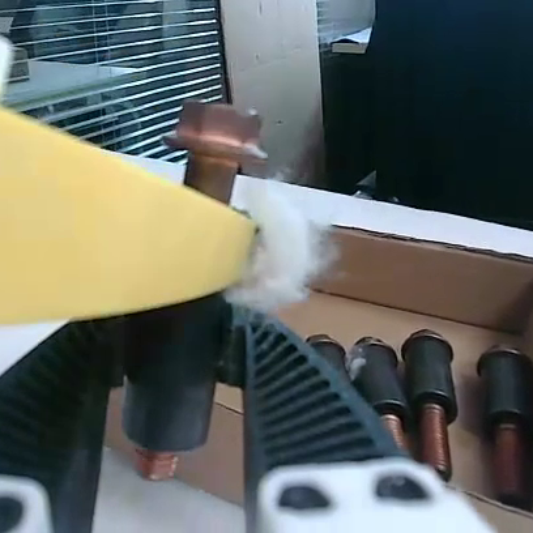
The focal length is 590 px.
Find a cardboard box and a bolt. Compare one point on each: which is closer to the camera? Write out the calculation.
Cardboard box: pixel (395, 285), depth ≈ 29.6 cm
Bolt: pixel (426, 353), depth ≈ 24.1 cm
Compare the depths: 24.1 < 29.6
Closer to the camera: bolt
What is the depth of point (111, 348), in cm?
11.2
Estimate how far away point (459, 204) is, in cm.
72.6
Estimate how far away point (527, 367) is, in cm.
23.4
